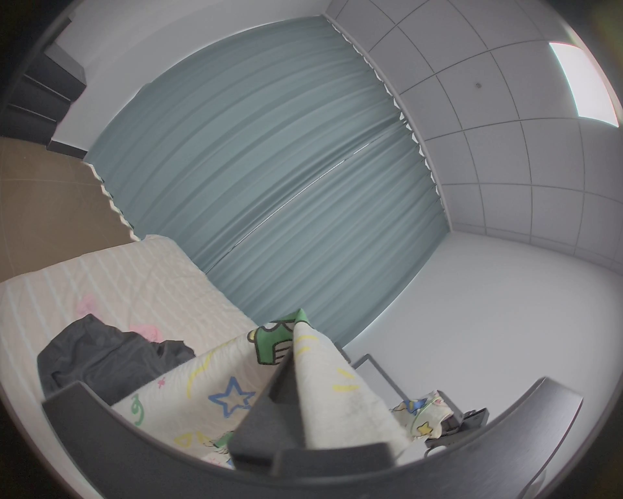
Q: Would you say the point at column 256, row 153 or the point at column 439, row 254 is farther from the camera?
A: the point at column 439, row 254
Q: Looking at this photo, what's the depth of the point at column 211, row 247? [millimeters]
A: 1194 mm
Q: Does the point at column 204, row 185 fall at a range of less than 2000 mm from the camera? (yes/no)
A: yes
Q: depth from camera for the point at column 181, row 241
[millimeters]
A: 1121 mm
